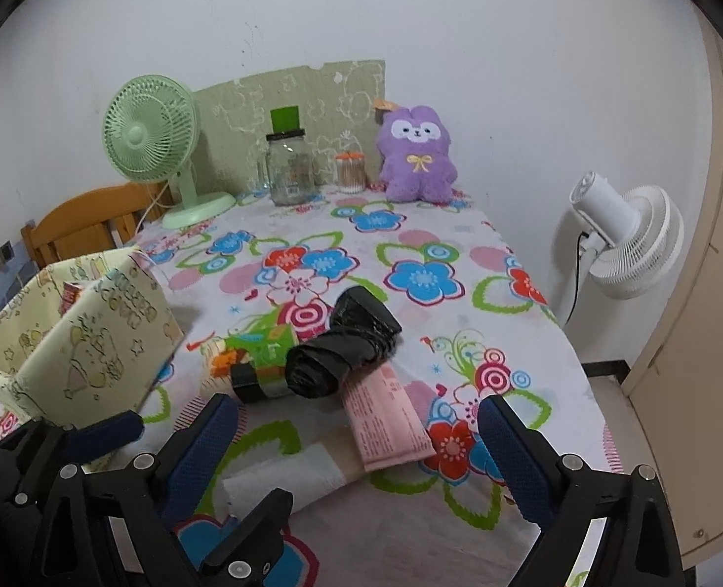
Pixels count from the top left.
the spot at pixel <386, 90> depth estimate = 0.528 m
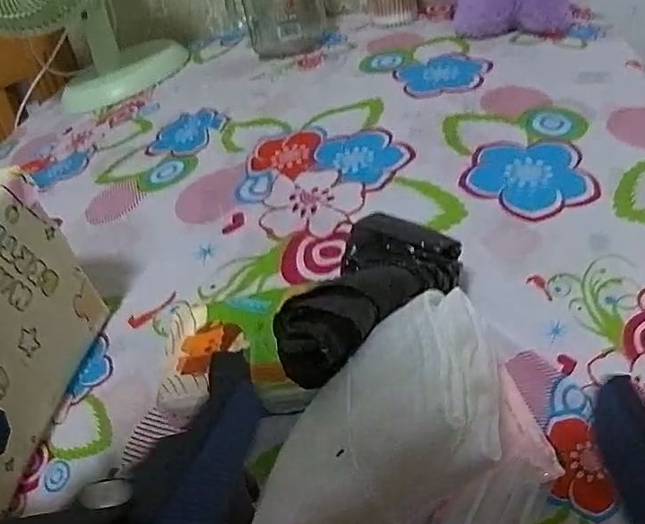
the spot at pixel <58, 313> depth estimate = 0.248 m
